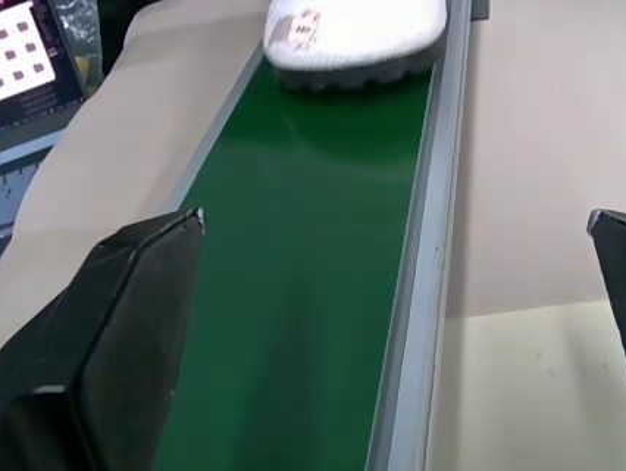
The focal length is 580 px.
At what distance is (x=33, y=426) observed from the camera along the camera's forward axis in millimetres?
62

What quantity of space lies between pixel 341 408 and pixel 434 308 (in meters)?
0.032

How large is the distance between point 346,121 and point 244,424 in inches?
4.27

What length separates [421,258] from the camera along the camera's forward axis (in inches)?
5.68

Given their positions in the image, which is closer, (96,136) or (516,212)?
(516,212)

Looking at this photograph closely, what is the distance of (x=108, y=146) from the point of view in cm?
37.1

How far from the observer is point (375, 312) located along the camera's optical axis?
13.6cm

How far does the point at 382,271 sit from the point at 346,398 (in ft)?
0.112

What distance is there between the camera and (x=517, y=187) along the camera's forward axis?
24.3 cm

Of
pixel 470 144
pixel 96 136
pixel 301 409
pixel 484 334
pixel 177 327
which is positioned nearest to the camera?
pixel 177 327

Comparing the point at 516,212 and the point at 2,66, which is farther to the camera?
the point at 2,66

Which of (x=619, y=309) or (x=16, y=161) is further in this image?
(x=16, y=161)

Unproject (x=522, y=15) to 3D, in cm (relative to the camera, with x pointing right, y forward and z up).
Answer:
(13.2, 35.2, 13.9)

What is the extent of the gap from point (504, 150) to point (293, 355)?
0.566 feet

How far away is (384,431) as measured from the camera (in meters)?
0.116

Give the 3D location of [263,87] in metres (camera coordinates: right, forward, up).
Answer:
(-0.020, 0.232, 0.059)

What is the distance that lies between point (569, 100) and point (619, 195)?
72mm

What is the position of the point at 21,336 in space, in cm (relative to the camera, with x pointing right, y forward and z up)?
(-3.3, 6.9, -1.1)

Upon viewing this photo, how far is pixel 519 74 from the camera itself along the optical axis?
12.03 inches

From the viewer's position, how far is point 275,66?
220 mm

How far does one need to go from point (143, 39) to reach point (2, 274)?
256mm

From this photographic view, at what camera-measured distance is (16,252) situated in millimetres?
316

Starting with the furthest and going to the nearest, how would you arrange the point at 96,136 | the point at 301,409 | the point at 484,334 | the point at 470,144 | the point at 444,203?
the point at 96,136, the point at 470,144, the point at 484,334, the point at 444,203, the point at 301,409
